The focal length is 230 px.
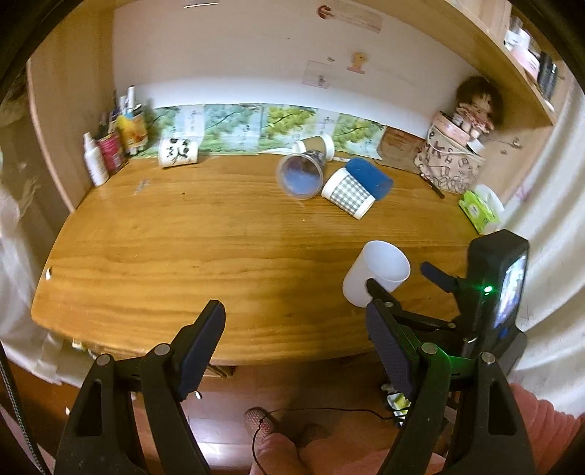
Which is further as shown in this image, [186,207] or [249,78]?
[249,78]

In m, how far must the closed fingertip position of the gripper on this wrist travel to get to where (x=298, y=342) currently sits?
0.159

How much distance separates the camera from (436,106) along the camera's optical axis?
502 mm

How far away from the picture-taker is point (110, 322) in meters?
0.219

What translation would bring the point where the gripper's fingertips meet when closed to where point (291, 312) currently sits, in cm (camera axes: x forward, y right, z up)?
(15.6, -0.2, -5.5)

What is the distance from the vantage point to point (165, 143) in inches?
15.11

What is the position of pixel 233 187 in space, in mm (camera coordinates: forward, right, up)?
(418, -117, 110)

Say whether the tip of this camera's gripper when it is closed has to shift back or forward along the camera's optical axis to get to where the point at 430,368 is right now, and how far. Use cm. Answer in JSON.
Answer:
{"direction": "back", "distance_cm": 7.1}

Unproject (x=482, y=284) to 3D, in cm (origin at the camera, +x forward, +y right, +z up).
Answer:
(9.7, 11.3, -2.4)

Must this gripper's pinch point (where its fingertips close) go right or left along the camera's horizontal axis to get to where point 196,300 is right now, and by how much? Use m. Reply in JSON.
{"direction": "left", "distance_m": 0.128}

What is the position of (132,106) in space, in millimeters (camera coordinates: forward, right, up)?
(358, -388, 332)

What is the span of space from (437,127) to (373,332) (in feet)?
2.324

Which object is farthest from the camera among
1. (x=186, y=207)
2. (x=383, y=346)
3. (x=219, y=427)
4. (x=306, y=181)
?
(x=219, y=427)

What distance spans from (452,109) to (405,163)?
27.6 cm

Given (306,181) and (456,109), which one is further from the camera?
(456,109)

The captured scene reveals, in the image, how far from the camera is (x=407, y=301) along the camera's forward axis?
1.063ft

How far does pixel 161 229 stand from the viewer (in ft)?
1.085

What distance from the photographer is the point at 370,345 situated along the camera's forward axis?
0.272m

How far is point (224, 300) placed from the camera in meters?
0.281

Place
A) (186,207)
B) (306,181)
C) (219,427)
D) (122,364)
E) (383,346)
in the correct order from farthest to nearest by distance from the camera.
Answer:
(219,427), (306,181), (186,207), (383,346), (122,364)

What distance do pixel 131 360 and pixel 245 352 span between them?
0.197 meters

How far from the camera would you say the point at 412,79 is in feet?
1.438

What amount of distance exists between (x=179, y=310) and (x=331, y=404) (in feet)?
2.872

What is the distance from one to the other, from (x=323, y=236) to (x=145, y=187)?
0.375m

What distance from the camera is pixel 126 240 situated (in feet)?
0.992

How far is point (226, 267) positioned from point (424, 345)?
0.923 feet

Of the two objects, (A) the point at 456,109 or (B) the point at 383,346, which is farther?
(A) the point at 456,109
